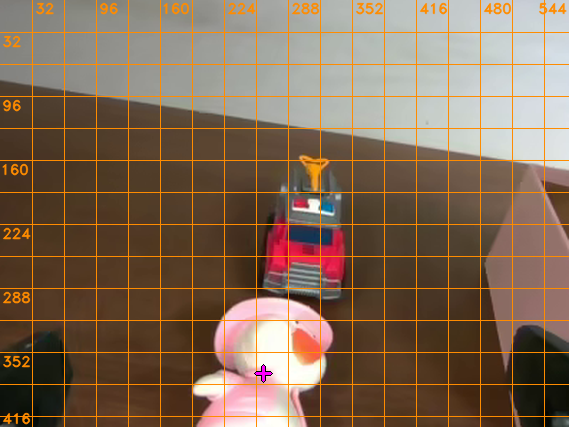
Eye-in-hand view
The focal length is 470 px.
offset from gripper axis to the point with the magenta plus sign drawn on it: Left by 1.4 cm, down by 11.2 cm.
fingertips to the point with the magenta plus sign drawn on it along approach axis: 9.6 cm.
